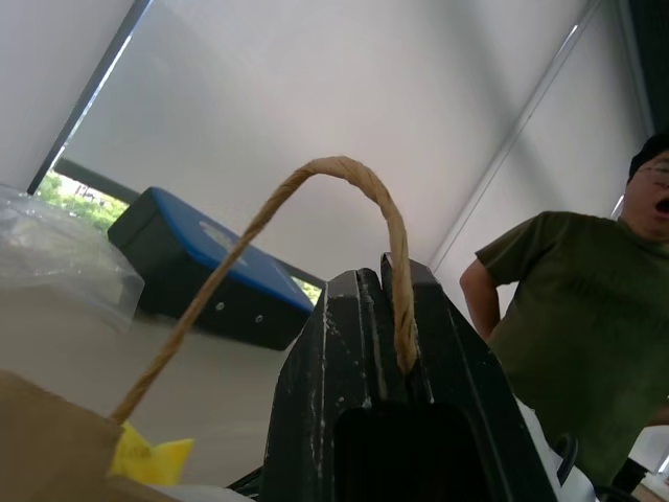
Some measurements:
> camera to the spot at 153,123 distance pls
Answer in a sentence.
From the viewpoint of this photo, the spot at 153,123 is 77.6cm away.
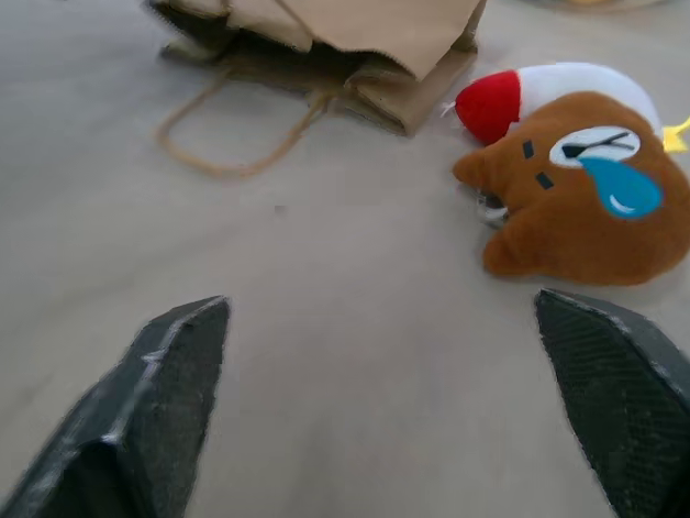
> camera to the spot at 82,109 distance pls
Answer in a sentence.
From the viewpoint of this photo, the spot at 82,109 is 26.1cm away.
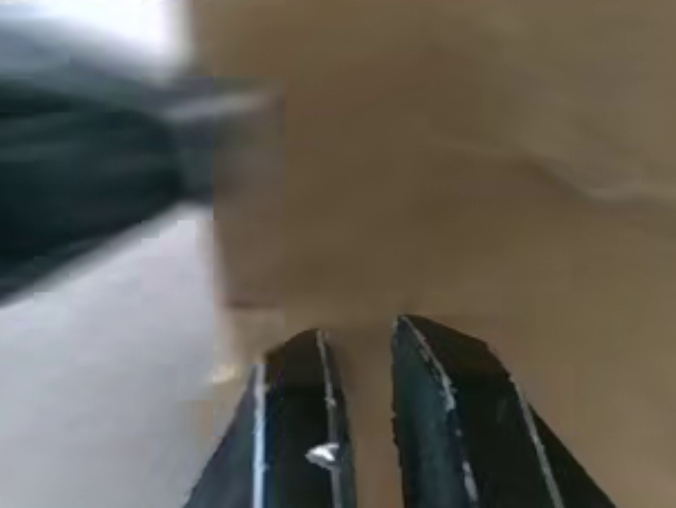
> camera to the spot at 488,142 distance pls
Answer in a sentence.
From the viewpoint of this photo, the spot at 488,142 is 9.0cm away.
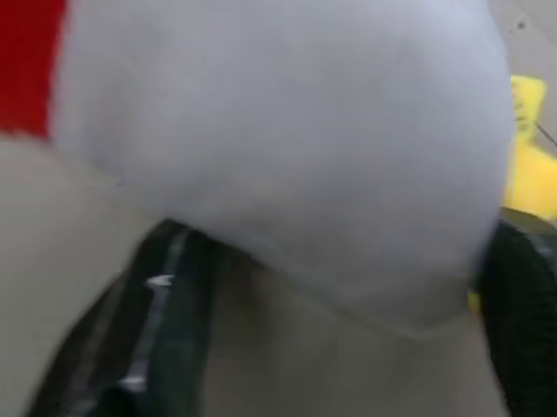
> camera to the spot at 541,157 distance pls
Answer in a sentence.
From the viewpoint of this photo, the spot at 541,157 is 11.1cm away.
